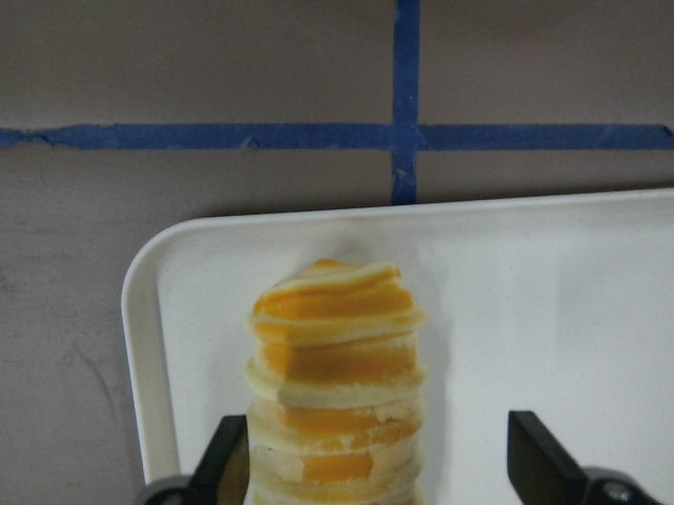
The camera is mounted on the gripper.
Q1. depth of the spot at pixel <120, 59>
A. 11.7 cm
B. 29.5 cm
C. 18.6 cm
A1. C.

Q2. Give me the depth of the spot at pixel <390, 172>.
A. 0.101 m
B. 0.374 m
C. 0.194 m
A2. C.

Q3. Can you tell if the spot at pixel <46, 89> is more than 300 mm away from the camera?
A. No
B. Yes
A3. A.

